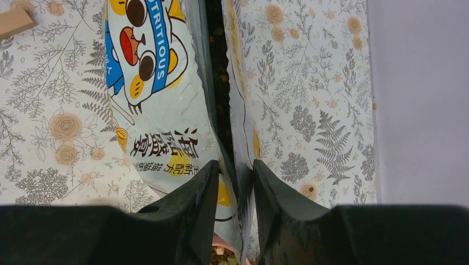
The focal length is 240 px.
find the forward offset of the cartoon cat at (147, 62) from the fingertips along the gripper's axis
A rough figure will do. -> About 10 cm, forward only.
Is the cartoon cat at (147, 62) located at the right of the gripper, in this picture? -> no
